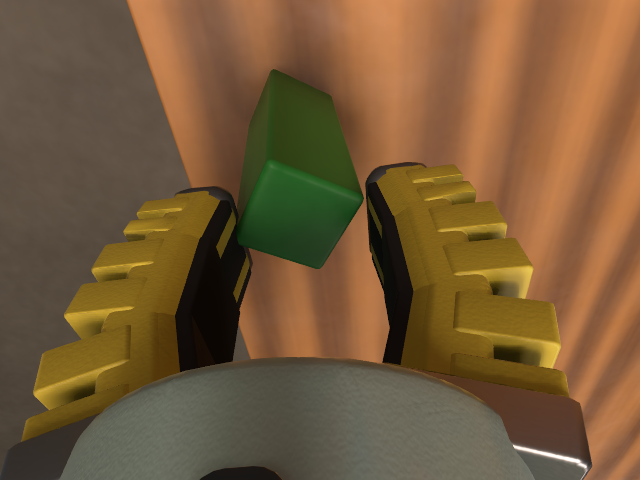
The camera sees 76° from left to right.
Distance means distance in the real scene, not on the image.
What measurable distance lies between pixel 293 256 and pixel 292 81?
8.6 cm

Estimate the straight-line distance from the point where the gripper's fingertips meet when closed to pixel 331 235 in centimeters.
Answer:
0.8

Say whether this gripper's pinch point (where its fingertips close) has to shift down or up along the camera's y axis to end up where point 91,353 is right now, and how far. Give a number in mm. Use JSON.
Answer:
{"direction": "down", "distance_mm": 20}

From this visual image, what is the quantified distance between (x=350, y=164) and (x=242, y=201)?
3.6cm

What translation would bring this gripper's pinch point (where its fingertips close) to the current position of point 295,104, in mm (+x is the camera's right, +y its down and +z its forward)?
(-5, -50, 32)

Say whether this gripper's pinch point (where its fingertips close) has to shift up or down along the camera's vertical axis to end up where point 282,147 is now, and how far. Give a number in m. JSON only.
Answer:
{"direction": "up", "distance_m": 0.026}

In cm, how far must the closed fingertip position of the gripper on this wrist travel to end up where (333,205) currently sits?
1.3

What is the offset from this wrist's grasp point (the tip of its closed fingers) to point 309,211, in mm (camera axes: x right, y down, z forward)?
(1, -8, -3)

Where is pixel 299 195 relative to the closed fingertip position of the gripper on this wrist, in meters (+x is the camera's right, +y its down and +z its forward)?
(-0.001, -0.013, -0.007)

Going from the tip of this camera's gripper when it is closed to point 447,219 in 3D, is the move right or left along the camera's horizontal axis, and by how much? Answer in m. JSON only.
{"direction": "right", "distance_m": 0.032}

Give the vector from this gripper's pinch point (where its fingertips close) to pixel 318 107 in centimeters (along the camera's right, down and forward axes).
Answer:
(0.4, -5.3, 4.2)

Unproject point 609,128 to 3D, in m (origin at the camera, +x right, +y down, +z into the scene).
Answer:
(0.146, -0.056, 0.205)

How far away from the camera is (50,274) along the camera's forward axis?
1.335 meters

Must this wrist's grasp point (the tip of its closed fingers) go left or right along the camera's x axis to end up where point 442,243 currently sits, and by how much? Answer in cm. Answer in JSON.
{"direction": "right", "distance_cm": 3.0}

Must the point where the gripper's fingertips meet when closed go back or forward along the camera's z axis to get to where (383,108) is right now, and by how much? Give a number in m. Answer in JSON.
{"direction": "forward", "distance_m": 0.073}

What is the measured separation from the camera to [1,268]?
51.45 inches

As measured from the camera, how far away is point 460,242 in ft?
0.275

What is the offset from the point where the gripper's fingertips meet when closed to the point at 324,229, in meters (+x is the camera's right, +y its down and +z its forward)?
(0.006, -0.003, 0.001)

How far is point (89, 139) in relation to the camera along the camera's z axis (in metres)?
1.074

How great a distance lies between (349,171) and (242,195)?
0.035m
